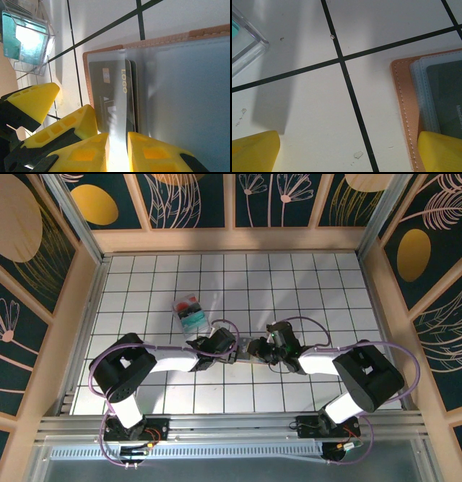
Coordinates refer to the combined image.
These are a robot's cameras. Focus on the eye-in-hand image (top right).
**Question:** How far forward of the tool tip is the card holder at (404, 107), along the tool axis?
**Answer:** 0.6 in

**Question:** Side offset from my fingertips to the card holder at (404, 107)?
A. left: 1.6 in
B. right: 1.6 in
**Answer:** B

